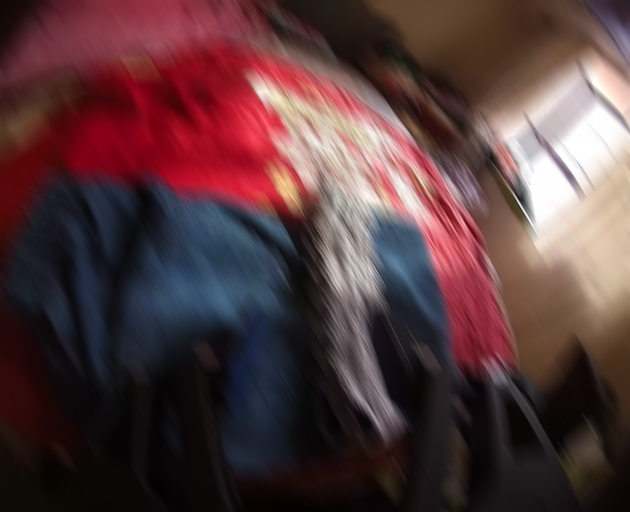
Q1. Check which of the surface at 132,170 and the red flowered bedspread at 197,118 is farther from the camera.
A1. red flowered bedspread at 197,118

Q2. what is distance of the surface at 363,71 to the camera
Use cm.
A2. 153.1

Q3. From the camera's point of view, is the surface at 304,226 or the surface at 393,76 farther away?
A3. surface at 393,76

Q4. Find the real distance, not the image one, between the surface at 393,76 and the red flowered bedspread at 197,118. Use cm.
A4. 171.0

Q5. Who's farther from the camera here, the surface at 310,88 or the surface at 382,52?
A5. surface at 382,52

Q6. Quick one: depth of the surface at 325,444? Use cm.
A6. 12.0

